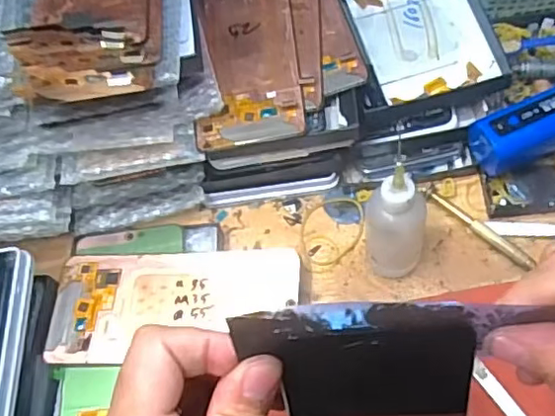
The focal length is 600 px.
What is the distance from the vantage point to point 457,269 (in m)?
0.39

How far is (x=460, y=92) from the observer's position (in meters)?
0.40

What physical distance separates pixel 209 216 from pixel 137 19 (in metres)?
0.15

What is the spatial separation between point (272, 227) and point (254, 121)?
8.3 centimetres

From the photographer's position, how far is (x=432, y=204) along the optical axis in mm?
411

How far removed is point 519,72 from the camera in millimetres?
425

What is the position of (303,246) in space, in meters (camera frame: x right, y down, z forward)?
(0.018, 0.027, 0.414)

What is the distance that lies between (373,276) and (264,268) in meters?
0.07

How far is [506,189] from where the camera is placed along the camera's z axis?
1.317 ft

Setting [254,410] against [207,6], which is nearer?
[254,410]

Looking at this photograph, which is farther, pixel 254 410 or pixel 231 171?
pixel 231 171

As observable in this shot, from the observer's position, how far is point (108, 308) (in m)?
0.39

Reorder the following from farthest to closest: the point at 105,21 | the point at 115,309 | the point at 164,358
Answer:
the point at 115,309 → the point at 105,21 → the point at 164,358

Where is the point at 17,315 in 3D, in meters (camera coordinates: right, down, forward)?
(-0.157, 0.066, 0.381)

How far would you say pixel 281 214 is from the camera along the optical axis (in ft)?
1.41

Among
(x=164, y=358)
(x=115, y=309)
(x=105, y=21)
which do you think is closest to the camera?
(x=164, y=358)

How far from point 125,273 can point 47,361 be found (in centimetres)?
6.9

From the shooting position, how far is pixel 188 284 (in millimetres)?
396

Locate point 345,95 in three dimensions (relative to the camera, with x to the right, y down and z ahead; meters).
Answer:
(0.044, -0.072, 0.383)

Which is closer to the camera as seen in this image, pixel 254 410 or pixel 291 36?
pixel 254 410

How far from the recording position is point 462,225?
1.320 ft

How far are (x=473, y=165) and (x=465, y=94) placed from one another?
5.1cm

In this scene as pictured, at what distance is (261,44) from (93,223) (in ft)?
0.55
